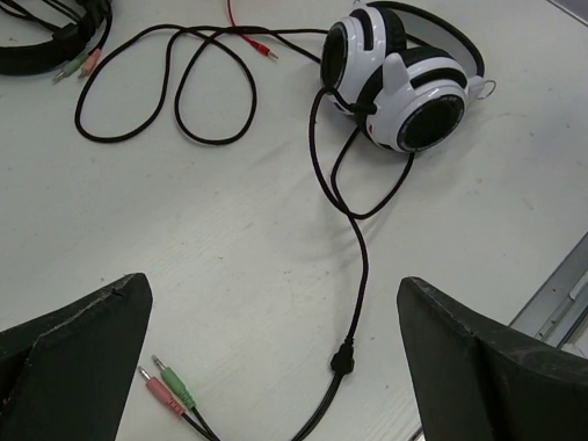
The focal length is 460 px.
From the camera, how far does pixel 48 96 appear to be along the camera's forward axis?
0.436 metres

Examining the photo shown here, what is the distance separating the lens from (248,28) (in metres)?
0.517

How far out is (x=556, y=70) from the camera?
0.557m

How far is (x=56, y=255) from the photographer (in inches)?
14.15

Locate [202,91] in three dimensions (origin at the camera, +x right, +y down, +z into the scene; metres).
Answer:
(-0.093, -0.131, 0.466)

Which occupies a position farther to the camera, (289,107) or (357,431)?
(289,107)

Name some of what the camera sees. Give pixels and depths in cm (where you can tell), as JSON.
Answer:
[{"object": "cable", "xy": [364, 268]}, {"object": "plugs", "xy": [167, 391], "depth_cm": 31.8}]

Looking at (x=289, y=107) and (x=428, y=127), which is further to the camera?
(x=289, y=107)

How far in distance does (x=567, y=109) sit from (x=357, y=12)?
0.285 m

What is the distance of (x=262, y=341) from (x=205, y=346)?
43 millimetres

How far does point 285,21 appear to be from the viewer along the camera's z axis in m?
0.536

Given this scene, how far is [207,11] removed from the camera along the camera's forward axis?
1.729 ft

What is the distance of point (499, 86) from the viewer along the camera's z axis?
0.528 m

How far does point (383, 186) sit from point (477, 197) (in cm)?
9.4

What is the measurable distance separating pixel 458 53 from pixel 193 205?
1.175ft

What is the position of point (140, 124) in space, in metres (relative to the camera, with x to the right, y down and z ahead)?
(-0.146, -0.091, 0.434)

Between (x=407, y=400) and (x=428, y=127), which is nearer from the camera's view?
(x=407, y=400)

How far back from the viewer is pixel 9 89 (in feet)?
1.424
